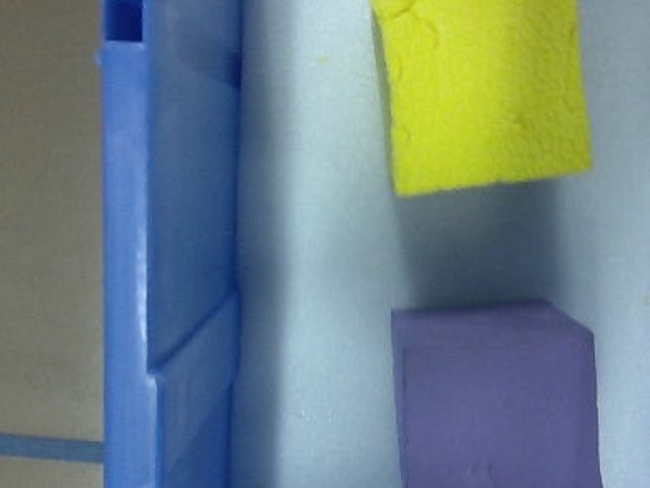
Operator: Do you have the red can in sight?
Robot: No
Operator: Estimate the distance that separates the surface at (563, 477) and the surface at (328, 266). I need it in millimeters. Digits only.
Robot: 111
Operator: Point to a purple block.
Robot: (498, 415)
